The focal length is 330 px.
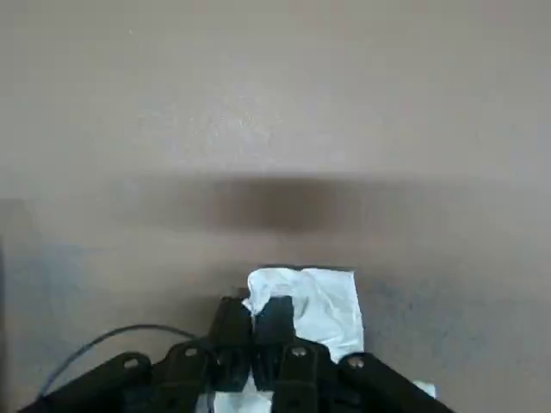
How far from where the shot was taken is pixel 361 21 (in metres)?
0.172

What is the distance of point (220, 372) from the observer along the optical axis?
110 millimetres

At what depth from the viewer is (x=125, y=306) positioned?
0.190 m

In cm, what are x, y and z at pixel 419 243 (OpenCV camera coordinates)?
(7.9, 1.9, 18.5)

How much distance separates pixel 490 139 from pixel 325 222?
0.326 feet

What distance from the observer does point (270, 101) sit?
17.7 centimetres

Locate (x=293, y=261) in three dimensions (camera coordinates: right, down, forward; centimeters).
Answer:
(0.8, 2.9, 18.6)

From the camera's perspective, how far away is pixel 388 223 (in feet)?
0.603

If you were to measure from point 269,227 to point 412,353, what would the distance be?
0.111m

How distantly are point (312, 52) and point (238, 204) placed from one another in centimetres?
9.0

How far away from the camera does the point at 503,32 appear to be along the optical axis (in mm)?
172

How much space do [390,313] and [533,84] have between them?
145mm

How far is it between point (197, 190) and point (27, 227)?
99 millimetres

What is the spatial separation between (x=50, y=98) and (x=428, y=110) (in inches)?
7.99

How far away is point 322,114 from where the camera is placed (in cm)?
17.8

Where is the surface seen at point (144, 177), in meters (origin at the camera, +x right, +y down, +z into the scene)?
(-0.073, -0.018, 0.182)

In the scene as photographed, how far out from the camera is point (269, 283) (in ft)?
0.535

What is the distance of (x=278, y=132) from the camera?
0.179 m
